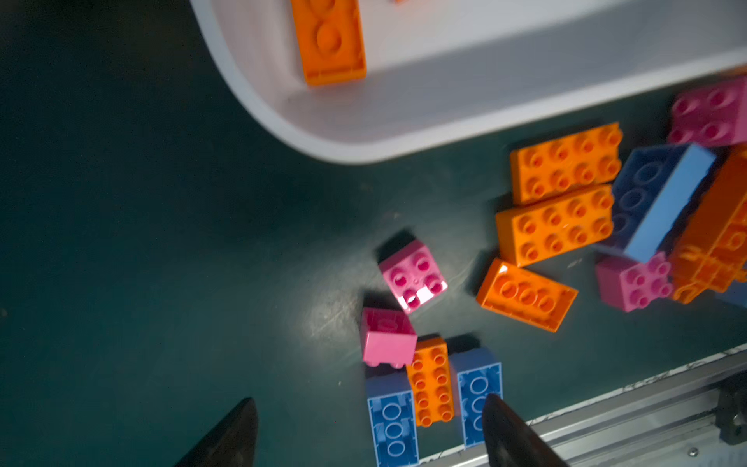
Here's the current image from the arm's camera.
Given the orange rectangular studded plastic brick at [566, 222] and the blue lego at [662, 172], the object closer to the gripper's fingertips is the orange rectangular studded plastic brick.
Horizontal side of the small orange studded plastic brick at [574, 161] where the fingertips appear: left
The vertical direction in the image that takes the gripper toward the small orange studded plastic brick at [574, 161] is up.
